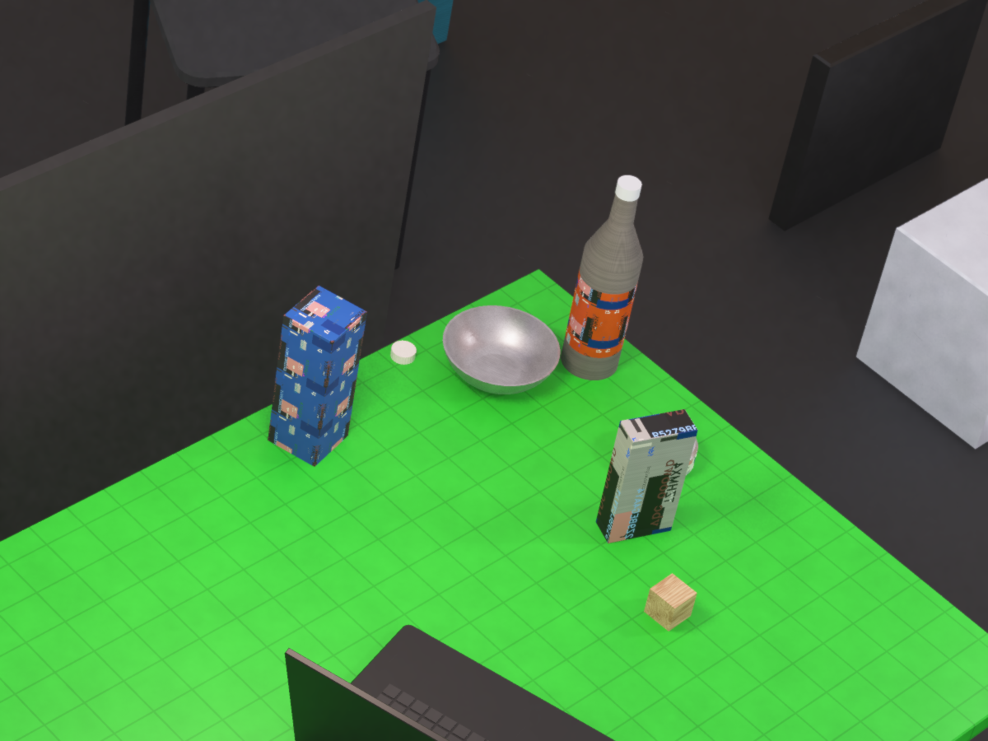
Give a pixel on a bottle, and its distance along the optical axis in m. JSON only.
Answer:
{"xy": [605, 290], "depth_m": 3.623}

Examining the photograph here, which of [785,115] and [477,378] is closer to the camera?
[477,378]

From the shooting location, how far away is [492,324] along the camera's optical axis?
3739 millimetres

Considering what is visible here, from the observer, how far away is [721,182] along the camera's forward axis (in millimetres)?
5299

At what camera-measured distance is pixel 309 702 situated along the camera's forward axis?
309.2cm

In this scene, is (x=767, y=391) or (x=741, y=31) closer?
(x=767, y=391)

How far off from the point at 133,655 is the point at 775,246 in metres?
2.191

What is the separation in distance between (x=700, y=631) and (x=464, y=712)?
13.08 inches

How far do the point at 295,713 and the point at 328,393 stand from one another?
1.559ft

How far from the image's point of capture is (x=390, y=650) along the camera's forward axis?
3.318 m

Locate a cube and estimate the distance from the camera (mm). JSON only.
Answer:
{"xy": [670, 602], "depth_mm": 3400}

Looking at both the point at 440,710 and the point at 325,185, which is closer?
the point at 440,710

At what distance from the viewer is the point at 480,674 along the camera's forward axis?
130.36 inches

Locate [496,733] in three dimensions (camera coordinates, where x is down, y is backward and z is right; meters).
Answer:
(0.411, -3.250, 0.002)

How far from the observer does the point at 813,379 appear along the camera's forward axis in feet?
16.183

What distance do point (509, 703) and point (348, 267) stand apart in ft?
3.166

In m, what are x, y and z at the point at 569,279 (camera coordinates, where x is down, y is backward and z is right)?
(-0.160, -5.033, 0.132)

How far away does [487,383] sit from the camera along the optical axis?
3.624 metres

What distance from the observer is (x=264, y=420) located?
358.5 cm
